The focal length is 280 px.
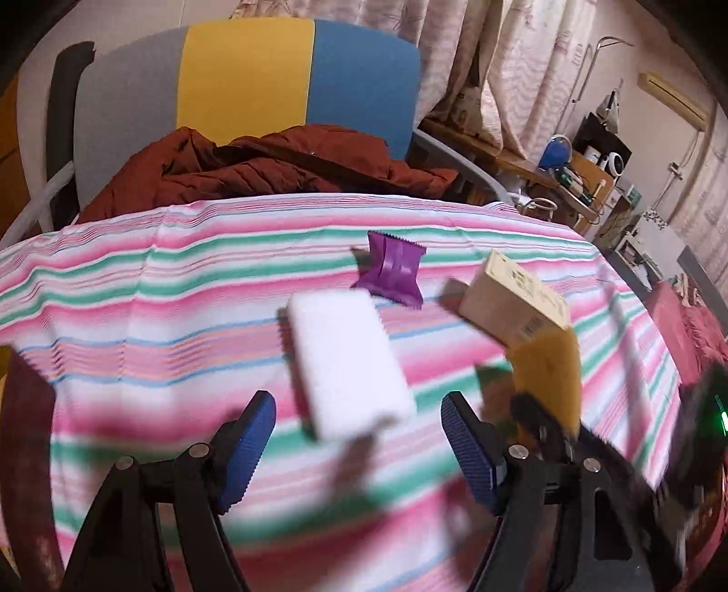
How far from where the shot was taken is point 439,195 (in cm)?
47.7

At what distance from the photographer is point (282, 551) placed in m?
0.10

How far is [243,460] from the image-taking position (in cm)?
7.9

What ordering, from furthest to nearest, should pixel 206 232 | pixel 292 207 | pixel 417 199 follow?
1. pixel 417 199
2. pixel 292 207
3. pixel 206 232

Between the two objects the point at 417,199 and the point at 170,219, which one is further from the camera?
the point at 417,199

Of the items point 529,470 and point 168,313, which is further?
point 168,313

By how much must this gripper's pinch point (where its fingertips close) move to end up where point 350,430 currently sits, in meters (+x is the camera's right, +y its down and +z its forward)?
(-0.004, 0.023, 0.006)

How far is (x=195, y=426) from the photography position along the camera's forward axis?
12.9 cm

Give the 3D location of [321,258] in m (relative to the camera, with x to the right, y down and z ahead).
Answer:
(-0.032, -0.051, 0.236)

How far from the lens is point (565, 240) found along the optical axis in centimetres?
45.3

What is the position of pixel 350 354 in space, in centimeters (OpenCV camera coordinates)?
(-0.4, 2.1, 16.1)

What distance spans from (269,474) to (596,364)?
34.5 centimetres

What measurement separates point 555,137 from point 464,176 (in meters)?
1.40

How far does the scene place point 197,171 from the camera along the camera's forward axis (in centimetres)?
37.4

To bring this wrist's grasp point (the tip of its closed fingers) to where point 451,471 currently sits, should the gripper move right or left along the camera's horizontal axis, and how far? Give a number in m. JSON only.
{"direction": "right", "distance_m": 0.056}

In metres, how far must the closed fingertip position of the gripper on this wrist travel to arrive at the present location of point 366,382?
0.02

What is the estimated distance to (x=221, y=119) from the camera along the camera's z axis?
0.55 m

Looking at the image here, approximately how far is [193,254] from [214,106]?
0.64 metres

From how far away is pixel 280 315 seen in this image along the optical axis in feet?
0.62

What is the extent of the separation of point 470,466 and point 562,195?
1822mm

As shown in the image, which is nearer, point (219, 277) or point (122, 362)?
point (122, 362)

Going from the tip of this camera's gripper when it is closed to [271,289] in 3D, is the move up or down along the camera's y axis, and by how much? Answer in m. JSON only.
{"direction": "up", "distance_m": 0.056}

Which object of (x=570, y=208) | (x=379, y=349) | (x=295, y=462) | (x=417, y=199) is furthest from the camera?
(x=570, y=208)

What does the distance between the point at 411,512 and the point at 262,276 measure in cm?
19.3

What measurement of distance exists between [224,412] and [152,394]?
2.10 inches

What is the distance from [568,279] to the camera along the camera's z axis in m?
0.34

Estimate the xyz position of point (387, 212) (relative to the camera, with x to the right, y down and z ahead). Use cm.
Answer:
(3.5, -12.5, 31.5)
